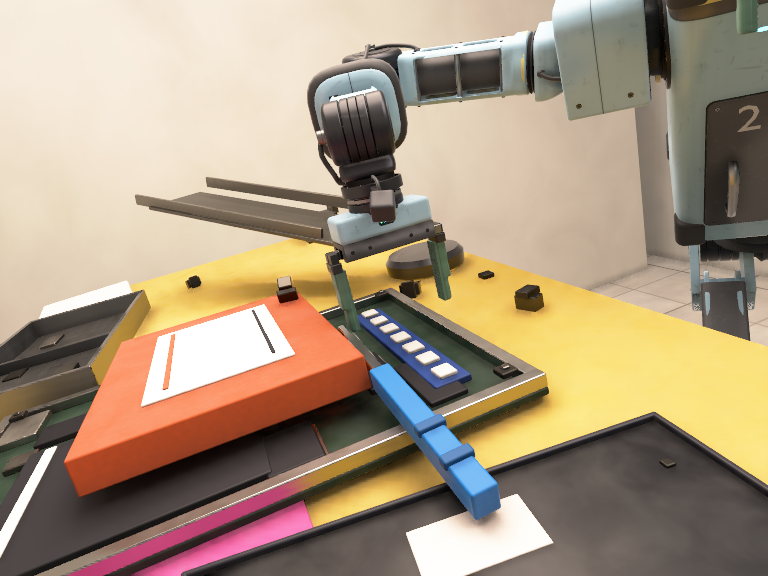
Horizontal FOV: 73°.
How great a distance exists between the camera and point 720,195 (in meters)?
0.772

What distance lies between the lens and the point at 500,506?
33.4 centimetres

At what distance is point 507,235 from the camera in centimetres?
241.3

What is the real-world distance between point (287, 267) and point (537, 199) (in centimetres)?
155.2

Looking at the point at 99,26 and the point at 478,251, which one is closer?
the point at 99,26

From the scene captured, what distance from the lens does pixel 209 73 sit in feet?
6.124

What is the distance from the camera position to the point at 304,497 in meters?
0.410

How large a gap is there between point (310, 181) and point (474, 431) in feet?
5.702

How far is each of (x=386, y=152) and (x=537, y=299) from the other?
0.271m

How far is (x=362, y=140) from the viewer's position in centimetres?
54.4

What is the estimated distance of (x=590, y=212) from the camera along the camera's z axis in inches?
99.99

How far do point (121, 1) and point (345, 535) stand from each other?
1968 millimetres

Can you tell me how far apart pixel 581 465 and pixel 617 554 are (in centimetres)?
8.0

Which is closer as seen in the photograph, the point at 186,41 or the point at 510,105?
the point at 186,41

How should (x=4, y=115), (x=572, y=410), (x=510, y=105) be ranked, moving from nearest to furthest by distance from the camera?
(x=572, y=410) < (x=4, y=115) < (x=510, y=105)

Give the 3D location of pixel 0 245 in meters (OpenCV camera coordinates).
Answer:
(-1.298, -0.144, 1.768)

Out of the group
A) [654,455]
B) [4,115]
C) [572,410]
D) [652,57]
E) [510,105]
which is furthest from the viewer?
[510,105]

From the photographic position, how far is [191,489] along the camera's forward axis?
430mm

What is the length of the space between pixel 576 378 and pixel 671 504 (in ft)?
0.616

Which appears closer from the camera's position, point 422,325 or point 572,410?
point 572,410

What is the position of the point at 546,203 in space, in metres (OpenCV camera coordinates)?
(0.761, -0.396, 2.446)

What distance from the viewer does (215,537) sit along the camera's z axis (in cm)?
39.2

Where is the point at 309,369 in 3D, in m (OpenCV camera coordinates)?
(-0.069, 0.076, 0.486)
